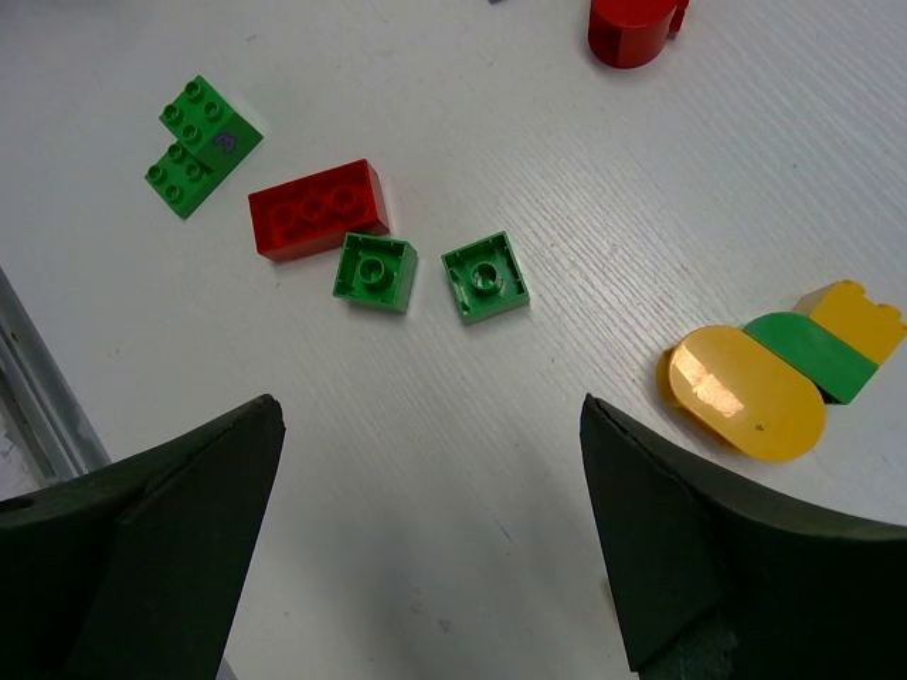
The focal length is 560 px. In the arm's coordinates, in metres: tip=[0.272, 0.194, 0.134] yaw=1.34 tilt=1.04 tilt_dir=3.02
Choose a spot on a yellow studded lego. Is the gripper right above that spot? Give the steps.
Yellow studded lego: pixel (870, 326)
Where the gripper would land: (483, 417)
Error right in the image ≈ 0.156 m
Error up in the image ≈ 0.036 m
Image right, in the arm's axes = (cos(yaw), sin(yaw)) = (cos(1.34), sin(1.34)) = (0.229, 0.973)
Image up, in the arm's axes = (-sin(yaw), cos(yaw)) = (-0.973, 0.229)
Move = error right · image right + error up · image up = 0.156 · (0.229, 0.973) + 0.036 · (-0.973, 0.229) = (0.001, 0.160) m
Target = tip + move = (0.272, 0.194) + (0.001, 0.160) = (0.273, 0.354) m
Distance to move = √(0.001² + 0.160²) = 0.160 m
Lined up (within 0.02 m)? 0.160 ≥ 0.02, so no
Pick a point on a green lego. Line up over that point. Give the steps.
Green lego: pixel (483, 269)
Where the gripper would land: (483, 417)
Error right in the image ≈ 0.002 m
Error up in the image ≈ 0.069 m
Image right, in the arm's axes = (cos(yaw), sin(yaw)) = (cos(1.34), sin(1.34)) = (0.229, 0.973)
Image up, in the arm's axes = (-sin(yaw), cos(yaw)) = (-0.973, 0.229)
Move = error right · image right + error up · image up = 0.002 · (0.229, 0.973) + 0.069 · (-0.973, 0.229) = (-0.067, 0.018) m
Target = tip + move = (0.272, 0.194) + (-0.067, 0.018) = (0.205, 0.212) m
Distance to move = √((-0.067)² + 0.018²) = 0.069 m
Lined up to begin with (within 0.02 m)? 0.069 ≥ 0.02, so no
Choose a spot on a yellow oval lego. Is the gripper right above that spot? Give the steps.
Yellow oval lego: pixel (719, 374)
Where the gripper would land: (483, 417)
Error right in the image ≈ 0.100 m
Error up in the image ≈ 0.017 m
Image right, in the arm's axes = (cos(yaw), sin(yaw)) = (cos(1.34), sin(1.34)) = (0.229, 0.973)
Image up, in the arm's axes = (-sin(yaw), cos(yaw)) = (-0.973, 0.229)
Move = error right · image right + error up · image up = 0.100 · (0.229, 0.973) + 0.017 · (-0.973, 0.229) = (0.006, 0.101) m
Target = tip + move = (0.272, 0.194) + (0.006, 0.101) = (0.278, 0.295) m
Distance to move = √(0.006² + 0.101²) = 0.101 m
Lined up (within 0.02 m)? 0.101 ≥ 0.02, so no
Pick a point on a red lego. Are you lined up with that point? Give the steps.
Red lego: pixel (303, 216)
Where the gripper would land: (483, 417)
Error right in the image ≈ -0.085 m
Error up in the image ≈ 0.097 m
Image right, in the arm's axes = (cos(yaw), sin(yaw)) = (cos(1.34), sin(1.34)) = (0.229, 0.973)
Image up, in the arm's axes = (-sin(yaw), cos(yaw)) = (-0.973, 0.229)
Move = error right · image right + error up · image up = -0.085 · (0.229, 0.973) + 0.097 · (-0.973, 0.229) = (-0.114, -0.060) m
Target = tip + move = (0.272, 0.194) + (-0.114, -0.060) = (0.158, 0.134) m
Distance to move = √((-0.114)² + (-0.060)²) = 0.129 m
Lined up (within 0.02 m)? 0.129 ≥ 0.02, so no
